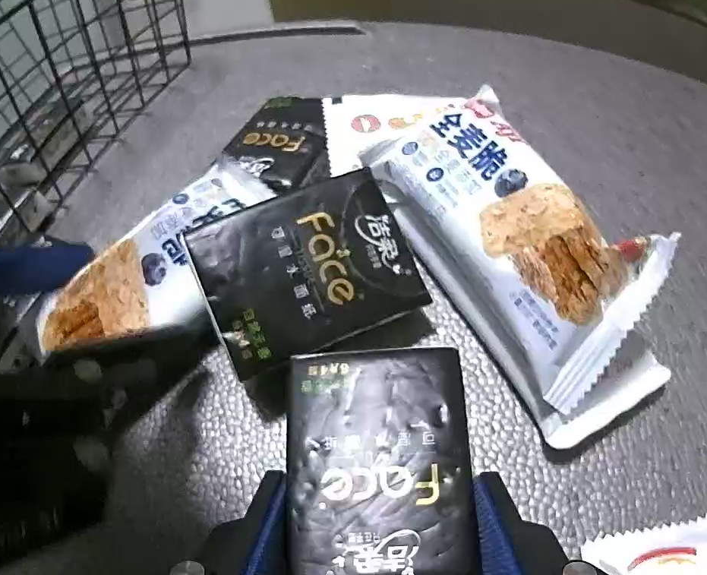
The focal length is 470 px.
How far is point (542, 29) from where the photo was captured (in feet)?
2.218

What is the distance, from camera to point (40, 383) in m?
0.081

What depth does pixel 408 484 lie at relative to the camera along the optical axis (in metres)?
0.103

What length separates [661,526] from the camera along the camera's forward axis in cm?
10.1

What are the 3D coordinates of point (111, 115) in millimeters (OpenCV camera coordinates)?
(-155, -116, 259)

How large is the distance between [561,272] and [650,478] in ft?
0.228

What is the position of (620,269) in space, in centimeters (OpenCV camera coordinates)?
(7.0, -0.7, 11.0)

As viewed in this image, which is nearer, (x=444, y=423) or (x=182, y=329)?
(x=444, y=423)

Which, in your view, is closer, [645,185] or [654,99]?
[645,185]

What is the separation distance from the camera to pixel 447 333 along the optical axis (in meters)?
0.148

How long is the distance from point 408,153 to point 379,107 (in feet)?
0.156

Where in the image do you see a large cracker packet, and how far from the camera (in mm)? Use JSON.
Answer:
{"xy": [517, 231], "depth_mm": 123}

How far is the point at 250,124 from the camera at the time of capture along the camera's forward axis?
0.650 feet

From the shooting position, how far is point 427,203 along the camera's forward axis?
14.4 cm

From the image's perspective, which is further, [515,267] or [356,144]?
[356,144]

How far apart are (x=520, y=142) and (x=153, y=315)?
0.417 feet

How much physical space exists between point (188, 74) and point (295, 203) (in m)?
0.225

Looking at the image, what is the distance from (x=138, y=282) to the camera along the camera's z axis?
14.2 cm
